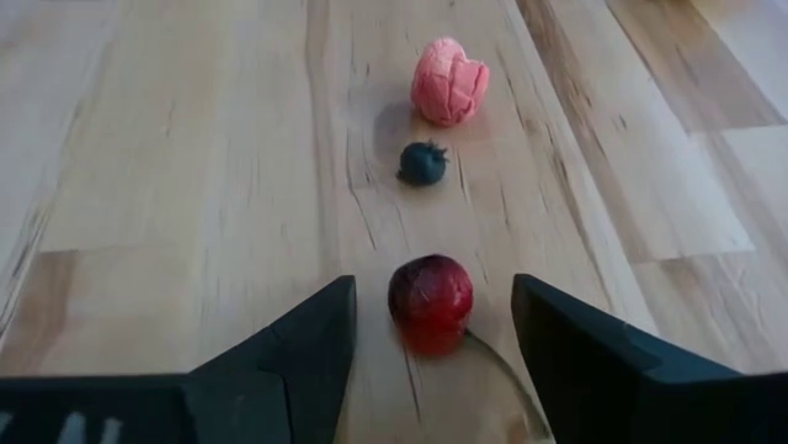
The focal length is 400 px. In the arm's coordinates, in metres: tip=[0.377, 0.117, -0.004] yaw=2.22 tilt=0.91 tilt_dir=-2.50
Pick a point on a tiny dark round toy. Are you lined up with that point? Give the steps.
Tiny dark round toy: at (422, 158)
Going straight down, the gripper lands at: (441, 294)
Error right in the image ~ -0.004 m
Error up in the image ~ 0.046 m
Image right, in the arm's axes = (cos(yaw), sin(yaw)) = (cos(2.22), sin(2.22)) = (-0.605, 0.797)
Image up, in the arm's axes = (-sin(yaw), cos(yaw)) = (-0.797, -0.605)
Move = error right * image right + error up * image up = -0.004 * (-0.605, 0.797) + 0.046 * (-0.797, -0.605) = (-0.034, -0.031) m
Goal = tip + move = (0.377, 0.117) + (-0.034, -0.031) = (0.343, 0.086) m
Distance to move = sqrt((-0.034)**2 + (-0.031)**2) = 0.046 m
Lined up (within 0.02 m)? 0.046 >= 0.02, so no
